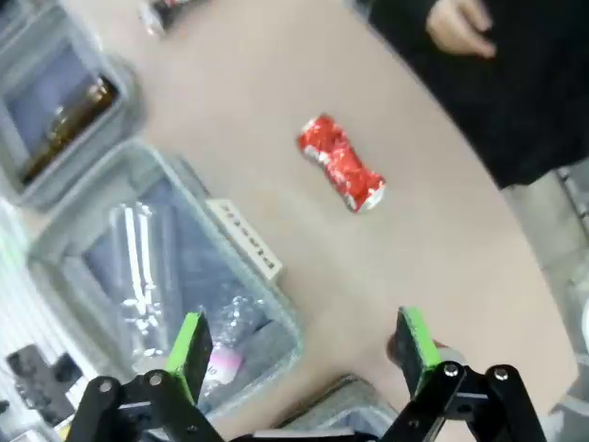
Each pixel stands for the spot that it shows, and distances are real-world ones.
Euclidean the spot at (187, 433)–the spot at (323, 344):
14.5 in
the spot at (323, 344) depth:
16.5 in
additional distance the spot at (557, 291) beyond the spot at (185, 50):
34.6 in
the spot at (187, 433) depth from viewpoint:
2.8 in
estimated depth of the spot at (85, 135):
13.9 in
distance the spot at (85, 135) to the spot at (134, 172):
3.1 in
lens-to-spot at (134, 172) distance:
15.0 in
